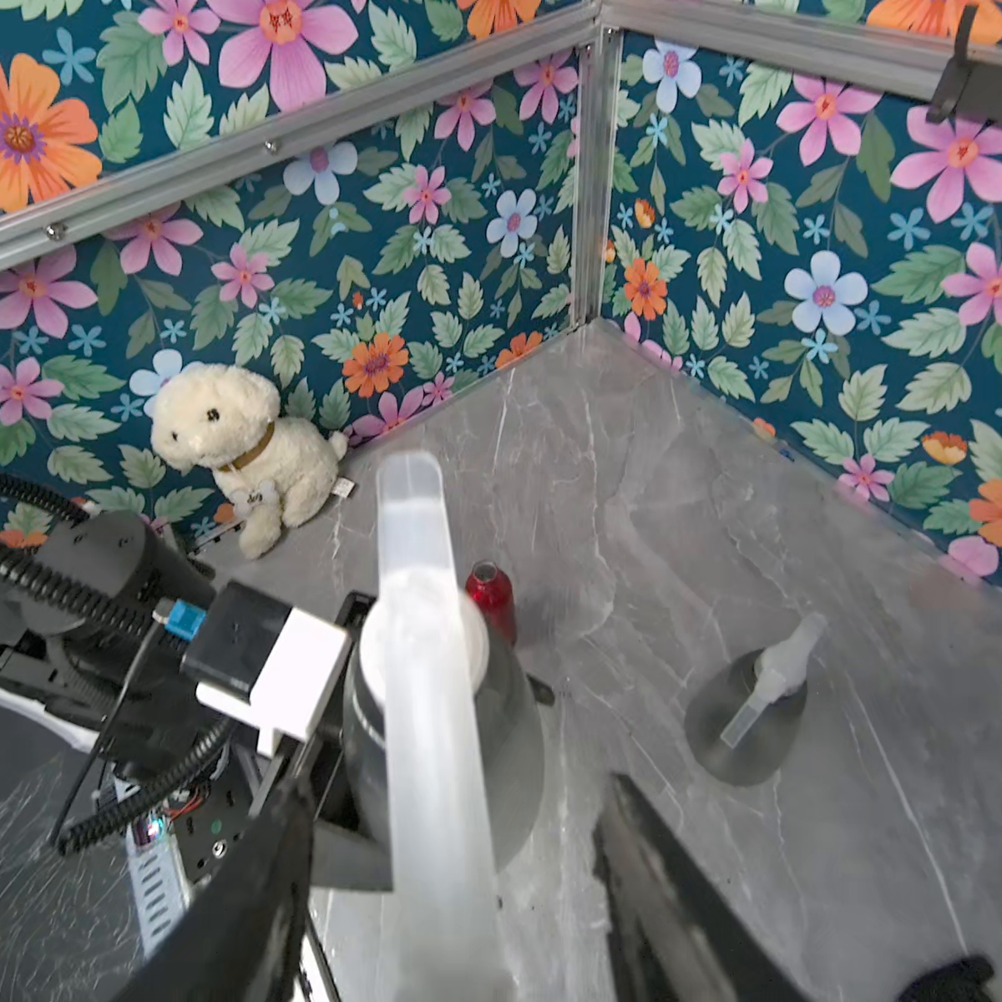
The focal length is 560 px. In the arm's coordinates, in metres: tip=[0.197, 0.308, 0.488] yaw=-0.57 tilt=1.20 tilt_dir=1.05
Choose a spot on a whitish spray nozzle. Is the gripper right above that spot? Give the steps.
Whitish spray nozzle: pixel (781, 665)
Where the gripper would land: (441, 809)
Error right in the picture ≈ 0.198 m
Error up in the picture ≈ 0.152 m
Picture right, in the arm's axes = (cos(yaw), sin(yaw)) = (cos(-0.57), sin(-0.57)) = (0.842, -0.540)
Picture up, in the arm's axes = (-sin(yaw), cos(yaw)) = (0.540, 0.842)
Move = error right × picture right + error up × picture up = 0.198 × (0.842, -0.540) + 0.152 × (0.540, 0.842) = (0.249, 0.021) m
Target = tip + move = (0.197, 0.308) + (0.249, 0.021) = (0.446, 0.329) m
Distance to move = √(0.249² + 0.021²) = 0.250 m
Lined up (within 0.02 m)? 0.250 ≥ 0.02, so no
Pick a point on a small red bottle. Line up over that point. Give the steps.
Small red bottle: pixel (487, 582)
Where the gripper would land: (441, 809)
Error right in the picture ≈ -0.002 m
Error up in the picture ≈ 0.267 m
Picture right, in the arm's axes = (cos(yaw), sin(yaw)) = (cos(-0.57), sin(-0.57)) = (0.842, -0.540)
Picture up, in the arm's axes = (-sin(yaw), cos(yaw)) = (0.540, 0.842)
Move = error right × picture right + error up × picture up = -0.002 × (0.842, -0.540) + 0.267 × (0.540, 0.842) = (0.142, 0.226) m
Target = tip + move = (0.197, 0.308) + (0.142, 0.226) = (0.339, 0.534) m
Distance to move = √(0.142² + 0.226²) = 0.267 m
Already lined up (within 0.02 m)? 0.267 ≥ 0.02, so no
